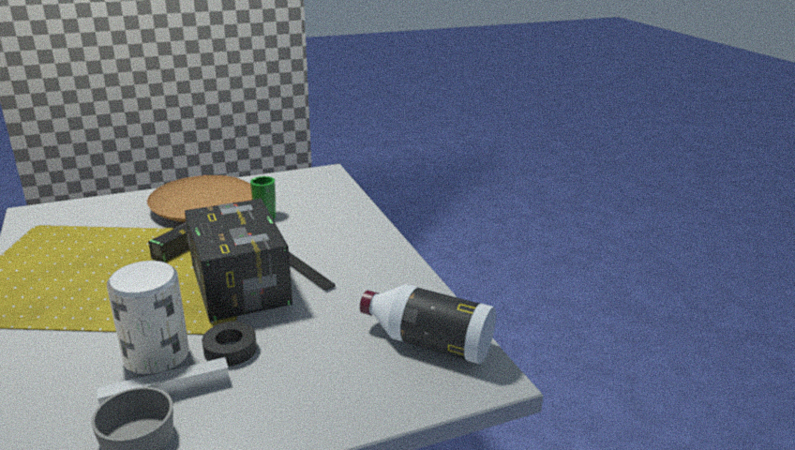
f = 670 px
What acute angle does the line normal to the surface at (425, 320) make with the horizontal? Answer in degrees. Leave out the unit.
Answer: 33
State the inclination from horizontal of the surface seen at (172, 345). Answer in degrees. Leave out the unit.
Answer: 90
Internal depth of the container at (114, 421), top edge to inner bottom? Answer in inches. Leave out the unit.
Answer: 1.1
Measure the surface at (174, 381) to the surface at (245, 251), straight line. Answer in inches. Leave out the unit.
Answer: 7.1
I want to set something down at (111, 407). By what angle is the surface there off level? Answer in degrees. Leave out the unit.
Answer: 85
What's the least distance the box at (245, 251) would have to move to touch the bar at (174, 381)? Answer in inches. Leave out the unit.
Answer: 4.1
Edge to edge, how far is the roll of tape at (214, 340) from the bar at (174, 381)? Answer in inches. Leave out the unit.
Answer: 0.4
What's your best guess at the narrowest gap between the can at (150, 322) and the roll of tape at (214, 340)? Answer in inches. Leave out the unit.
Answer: 0.6
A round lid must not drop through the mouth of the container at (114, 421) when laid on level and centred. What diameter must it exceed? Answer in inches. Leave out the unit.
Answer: 2.7
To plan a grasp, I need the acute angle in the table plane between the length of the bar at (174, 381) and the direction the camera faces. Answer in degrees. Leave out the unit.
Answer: 66
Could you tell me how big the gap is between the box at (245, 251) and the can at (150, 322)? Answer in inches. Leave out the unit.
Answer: 1.7
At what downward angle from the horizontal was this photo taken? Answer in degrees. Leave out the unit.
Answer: 27
